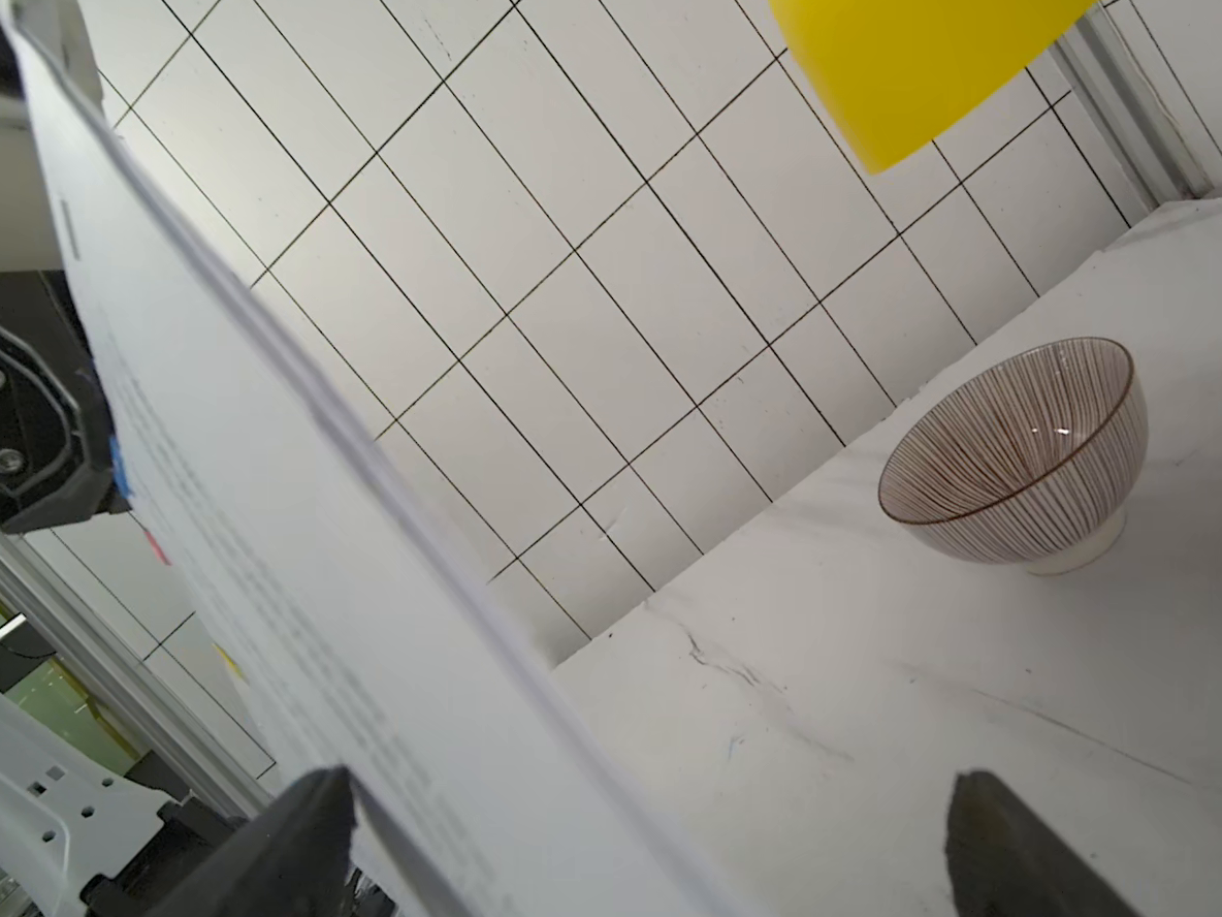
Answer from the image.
open gripper how much for the striped bowl at 964,478? Roughly is fine. Tell me briefly.
Somewhere near 106 mm.

Where along the depth axis is the striped bowl at 964,478, counting from the camera? Roughly is fine. Answer in a sentence.
The depth is 348 mm.

